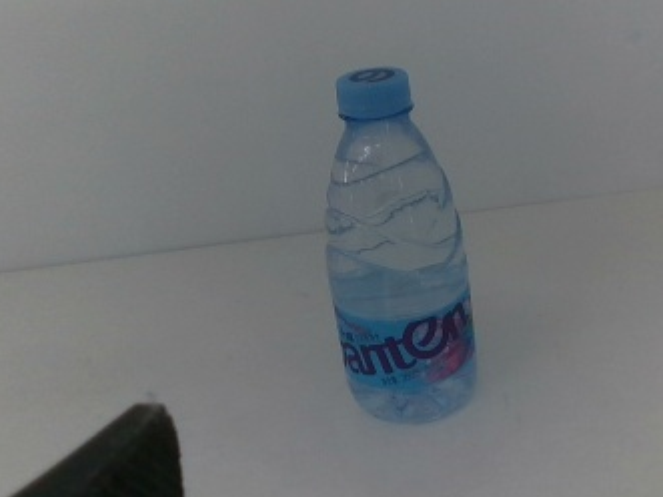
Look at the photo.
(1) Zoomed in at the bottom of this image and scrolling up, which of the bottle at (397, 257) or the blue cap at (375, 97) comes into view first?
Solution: the bottle
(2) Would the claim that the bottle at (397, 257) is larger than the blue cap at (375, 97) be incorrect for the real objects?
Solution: no
